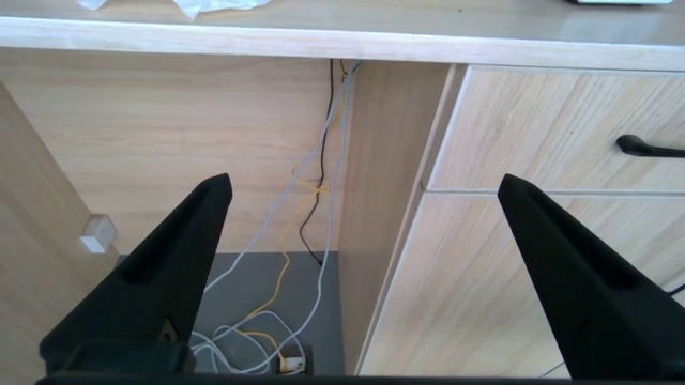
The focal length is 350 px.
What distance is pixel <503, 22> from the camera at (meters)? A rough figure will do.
0.26

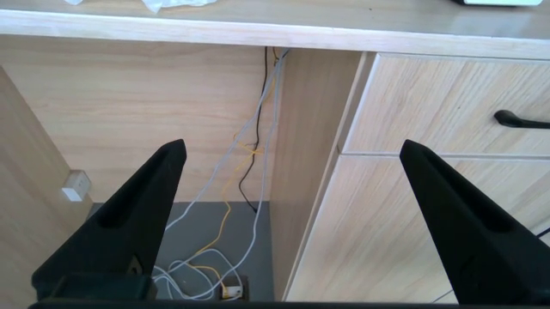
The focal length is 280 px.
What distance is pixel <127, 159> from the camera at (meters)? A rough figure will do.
1.00

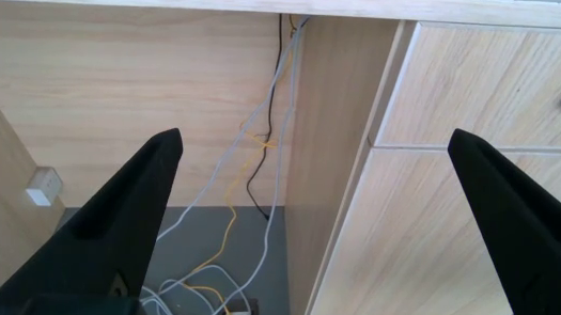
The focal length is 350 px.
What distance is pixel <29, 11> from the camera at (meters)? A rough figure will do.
0.72

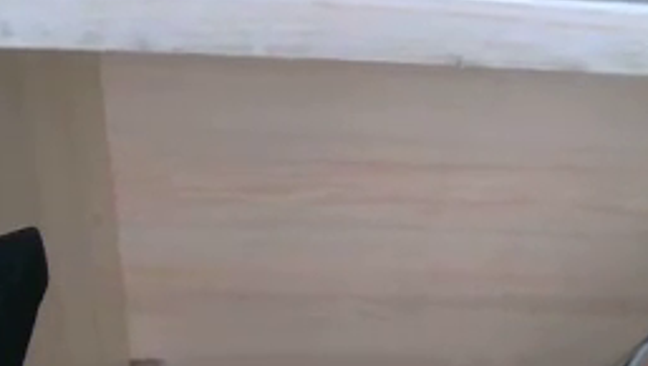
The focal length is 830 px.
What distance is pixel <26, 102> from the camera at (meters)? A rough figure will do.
0.48

